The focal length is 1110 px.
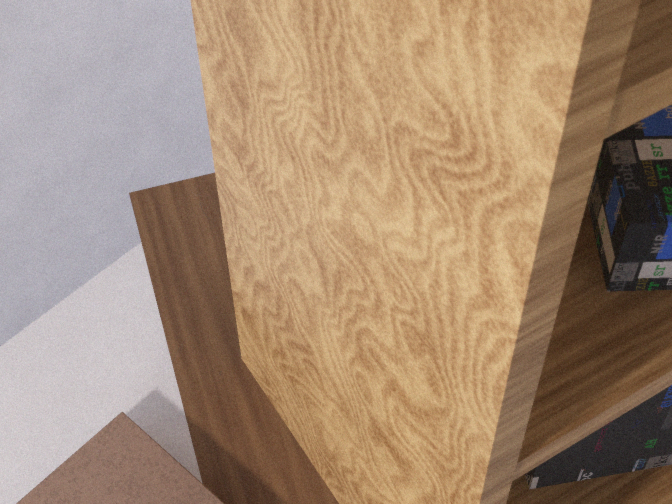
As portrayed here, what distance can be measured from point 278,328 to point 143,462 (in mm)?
126

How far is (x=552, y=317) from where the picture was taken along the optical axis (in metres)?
0.347

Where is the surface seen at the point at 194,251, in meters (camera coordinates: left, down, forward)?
(0.097, 0.000, 0.761)

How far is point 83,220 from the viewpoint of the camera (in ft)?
3.872

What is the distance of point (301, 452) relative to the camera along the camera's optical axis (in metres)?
0.668

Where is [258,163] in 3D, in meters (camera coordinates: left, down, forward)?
(0.035, -0.039, 0.494)

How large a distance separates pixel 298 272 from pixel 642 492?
259 mm

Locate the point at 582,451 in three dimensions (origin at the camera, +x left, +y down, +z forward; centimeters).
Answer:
(-13.4, 10.8, 60.8)

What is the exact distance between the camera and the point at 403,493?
0.523 meters

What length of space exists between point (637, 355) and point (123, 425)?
0.325 m

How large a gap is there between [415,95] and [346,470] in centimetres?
31.6

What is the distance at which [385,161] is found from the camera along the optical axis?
37.0cm

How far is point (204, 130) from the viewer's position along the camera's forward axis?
125.1 centimetres

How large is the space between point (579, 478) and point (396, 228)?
30.7cm

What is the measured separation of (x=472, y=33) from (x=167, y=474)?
1.373 feet

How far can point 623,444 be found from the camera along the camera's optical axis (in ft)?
2.002

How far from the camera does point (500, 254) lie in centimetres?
32.7

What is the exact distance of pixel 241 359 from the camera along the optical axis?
70.8 centimetres
